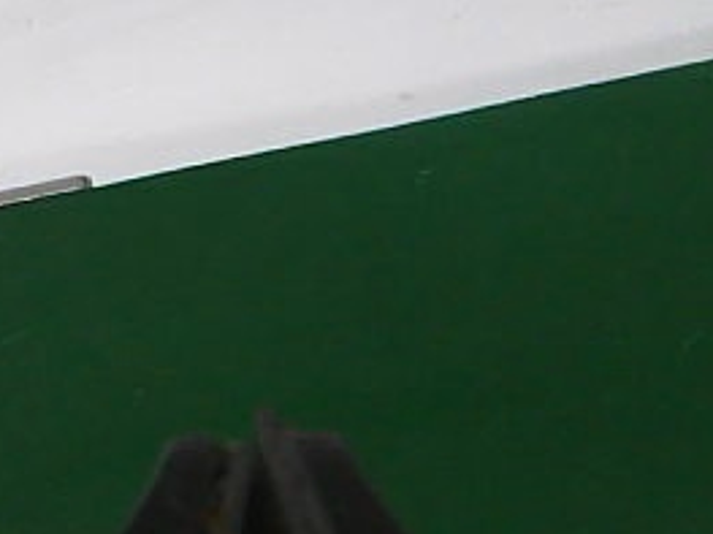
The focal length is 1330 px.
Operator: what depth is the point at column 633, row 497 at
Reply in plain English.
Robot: Somewhere near 31.0 cm.
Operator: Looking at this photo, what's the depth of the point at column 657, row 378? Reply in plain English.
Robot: The depth is 32.7 cm.
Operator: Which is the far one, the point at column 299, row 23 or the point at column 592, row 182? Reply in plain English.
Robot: Farther: the point at column 299, row 23
